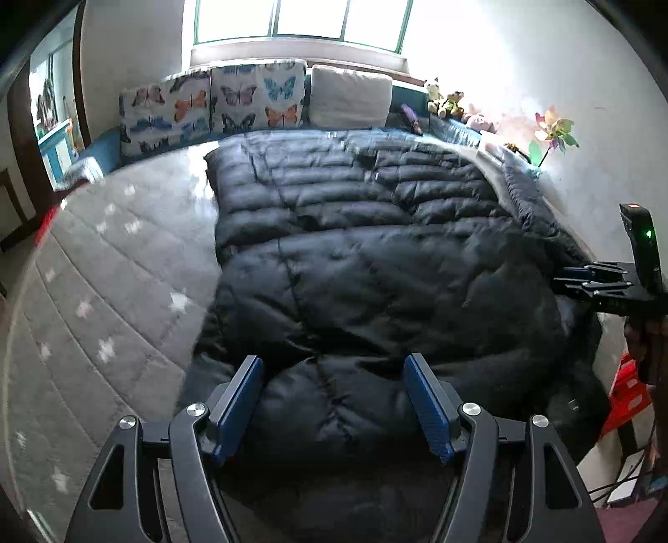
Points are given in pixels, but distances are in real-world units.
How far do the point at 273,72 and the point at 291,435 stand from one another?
1.838 meters

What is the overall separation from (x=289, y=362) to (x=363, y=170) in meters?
0.283

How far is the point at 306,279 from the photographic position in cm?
15.8

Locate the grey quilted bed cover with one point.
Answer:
[96,292]

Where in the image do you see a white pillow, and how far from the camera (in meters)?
[350,96], 1.445 meters

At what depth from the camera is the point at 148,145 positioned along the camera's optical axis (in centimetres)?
109.9

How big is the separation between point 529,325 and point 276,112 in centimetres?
174.4

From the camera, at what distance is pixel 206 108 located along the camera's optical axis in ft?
3.885

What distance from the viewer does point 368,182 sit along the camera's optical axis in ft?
0.999

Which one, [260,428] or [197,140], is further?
[197,140]

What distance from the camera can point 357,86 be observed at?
1411 millimetres

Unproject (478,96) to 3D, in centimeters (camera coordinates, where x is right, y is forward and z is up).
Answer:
(122.9, 144.4, 161.9)

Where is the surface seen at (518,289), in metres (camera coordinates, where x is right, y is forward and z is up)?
(0.148, 0.166, 0.000)

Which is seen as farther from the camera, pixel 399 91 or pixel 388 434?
pixel 399 91

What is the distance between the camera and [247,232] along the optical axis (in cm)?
20.1

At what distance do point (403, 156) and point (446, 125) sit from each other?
191.0cm

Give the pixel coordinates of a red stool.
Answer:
(626, 396)

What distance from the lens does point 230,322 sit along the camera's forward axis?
143mm

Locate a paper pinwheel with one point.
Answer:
(555, 129)

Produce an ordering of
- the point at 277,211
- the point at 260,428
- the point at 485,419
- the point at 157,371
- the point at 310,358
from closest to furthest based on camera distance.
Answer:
the point at 485,419 < the point at 260,428 < the point at 310,358 < the point at 157,371 < the point at 277,211

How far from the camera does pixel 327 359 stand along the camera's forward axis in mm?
133
